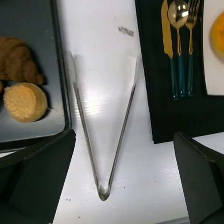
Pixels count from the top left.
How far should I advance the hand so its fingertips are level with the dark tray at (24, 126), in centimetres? about 10.6 cm
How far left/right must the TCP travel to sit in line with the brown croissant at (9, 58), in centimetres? 18.1 cm left
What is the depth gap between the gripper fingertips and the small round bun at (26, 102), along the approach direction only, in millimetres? about 115 mm
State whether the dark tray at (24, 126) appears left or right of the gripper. left
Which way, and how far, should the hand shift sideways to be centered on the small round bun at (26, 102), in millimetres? 163 mm left
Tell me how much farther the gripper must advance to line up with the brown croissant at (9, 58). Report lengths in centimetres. about 15.9 cm
